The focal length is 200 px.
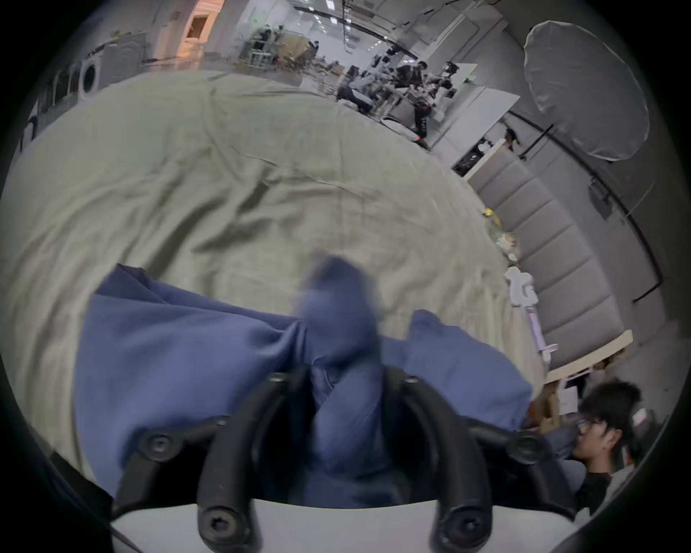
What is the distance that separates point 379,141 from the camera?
1.746 feet

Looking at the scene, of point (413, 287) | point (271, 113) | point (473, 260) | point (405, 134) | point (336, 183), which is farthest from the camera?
point (405, 134)

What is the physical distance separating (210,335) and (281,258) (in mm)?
88

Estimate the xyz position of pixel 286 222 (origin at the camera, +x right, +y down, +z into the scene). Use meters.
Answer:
(-0.058, -0.054, 0.192)

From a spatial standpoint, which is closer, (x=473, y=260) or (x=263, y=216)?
(x=263, y=216)

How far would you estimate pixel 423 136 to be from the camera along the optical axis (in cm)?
221.0

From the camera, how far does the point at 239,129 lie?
240 millimetres

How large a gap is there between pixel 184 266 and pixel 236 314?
56mm

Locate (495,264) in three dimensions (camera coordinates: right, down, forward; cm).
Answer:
(43.3, -3.7, 49.3)

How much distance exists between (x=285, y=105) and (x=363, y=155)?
10.17 inches

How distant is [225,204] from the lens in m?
0.164

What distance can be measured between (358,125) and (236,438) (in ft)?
2.406

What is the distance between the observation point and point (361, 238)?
0.236 m

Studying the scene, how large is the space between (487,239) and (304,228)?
63.4 cm

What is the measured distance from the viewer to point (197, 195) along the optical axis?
15.2 cm

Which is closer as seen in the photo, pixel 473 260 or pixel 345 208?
pixel 345 208

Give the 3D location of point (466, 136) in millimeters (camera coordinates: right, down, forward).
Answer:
(1655, -1926, 2057)

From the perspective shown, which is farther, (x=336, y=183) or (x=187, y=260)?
(x=336, y=183)

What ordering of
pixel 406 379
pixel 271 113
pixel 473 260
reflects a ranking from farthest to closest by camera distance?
pixel 473 260
pixel 271 113
pixel 406 379

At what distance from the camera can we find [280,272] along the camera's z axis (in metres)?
0.162

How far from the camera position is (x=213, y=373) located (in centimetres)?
9.1

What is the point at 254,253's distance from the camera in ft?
0.520

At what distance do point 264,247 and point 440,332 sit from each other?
0.655 ft
